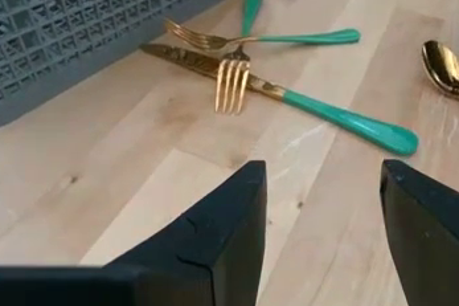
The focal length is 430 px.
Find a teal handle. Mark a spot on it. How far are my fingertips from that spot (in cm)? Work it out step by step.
Where the fingertips would meet: at (322, 186), depth ≈ 11.0 cm
Teal handle: at (386, 134), depth ≈ 28.8 cm
Ahead = object depth - fingertip depth = 28.8 - 11.0 = 17.8 cm
Right of the fingertips ≈ 6.0 cm
Down from the fingertips ≈ -0.3 cm
Straight-line distance = sqrt(ahead^2 + right^2 + down^2) = sqrt(17.8^2 + 6.0^2 + (-0.3)^2) = 18.8 cm
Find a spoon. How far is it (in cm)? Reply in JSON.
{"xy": [447, 73], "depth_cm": 33.0}
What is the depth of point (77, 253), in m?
0.222
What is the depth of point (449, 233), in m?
0.070
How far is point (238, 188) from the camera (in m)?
0.088
